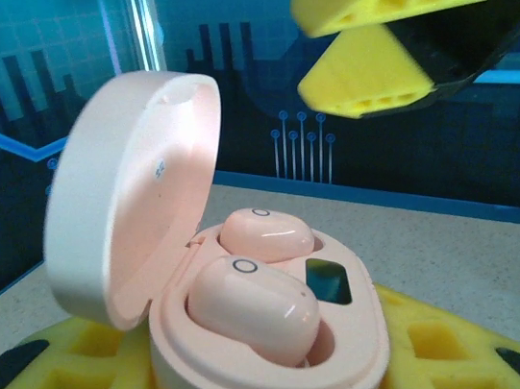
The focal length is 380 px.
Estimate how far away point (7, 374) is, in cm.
5.3
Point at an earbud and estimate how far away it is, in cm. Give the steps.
Position in the image: (241, 299)
Opposite edges: (197, 276), (315, 336)
Size in pixels = √((315 − 197)² + (336 − 276)²) = 132 px
Real size ≈ 1.9 cm
Depth = focal length × real size ÷ size in pixels = 380 × 1.9 ÷ 132 = 5.5 cm
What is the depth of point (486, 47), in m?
0.162
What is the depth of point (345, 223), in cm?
59.9
